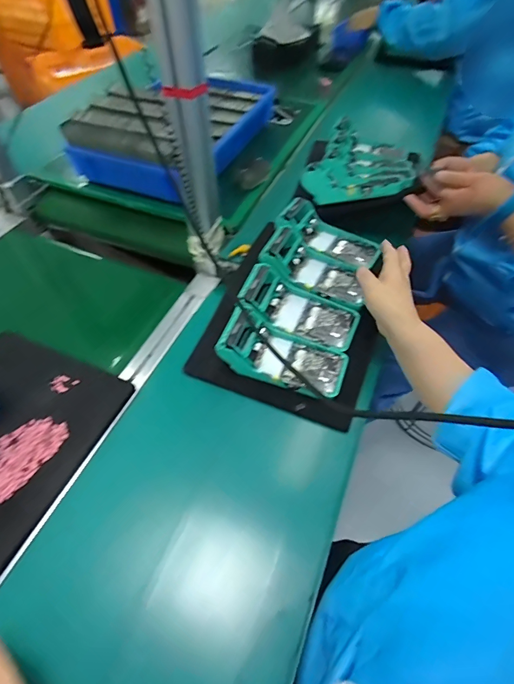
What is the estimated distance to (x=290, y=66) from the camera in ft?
3.594

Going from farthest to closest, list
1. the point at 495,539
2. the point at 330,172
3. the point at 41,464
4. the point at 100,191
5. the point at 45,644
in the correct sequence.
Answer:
1. the point at 100,191
2. the point at 330,172
3. the point at 41,464
4. the point at 45,644
5. the point at 495,539

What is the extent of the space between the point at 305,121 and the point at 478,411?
0.787 meters

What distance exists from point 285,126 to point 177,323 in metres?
0.639

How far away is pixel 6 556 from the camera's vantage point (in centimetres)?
40.5

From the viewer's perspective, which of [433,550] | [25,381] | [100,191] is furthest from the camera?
[100,191]

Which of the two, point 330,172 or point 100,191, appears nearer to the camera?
point 330,172

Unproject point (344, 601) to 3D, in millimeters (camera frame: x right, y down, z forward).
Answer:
(99, 294, 425)

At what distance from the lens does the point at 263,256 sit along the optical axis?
56.7 cm

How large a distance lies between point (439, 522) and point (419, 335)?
0.775ft

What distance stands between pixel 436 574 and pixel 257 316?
14.09 inches

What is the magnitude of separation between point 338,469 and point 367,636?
210mm

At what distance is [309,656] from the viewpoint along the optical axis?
0.416 metres

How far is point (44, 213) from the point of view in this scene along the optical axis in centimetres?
78.8

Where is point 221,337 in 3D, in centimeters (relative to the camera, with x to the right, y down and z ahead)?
(-4.8, -0.5, 49.7)

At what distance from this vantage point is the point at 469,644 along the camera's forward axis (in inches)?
8.73

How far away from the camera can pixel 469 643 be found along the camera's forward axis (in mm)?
222

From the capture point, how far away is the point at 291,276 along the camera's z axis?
58.4 cm

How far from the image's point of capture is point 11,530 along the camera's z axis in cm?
41.9

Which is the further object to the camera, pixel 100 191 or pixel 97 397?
pixel 100 191

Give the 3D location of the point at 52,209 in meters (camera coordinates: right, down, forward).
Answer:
(-0.425, -0.275, 0.780)

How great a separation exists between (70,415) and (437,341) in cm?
48.7

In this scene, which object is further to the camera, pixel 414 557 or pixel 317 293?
pixel 317 293
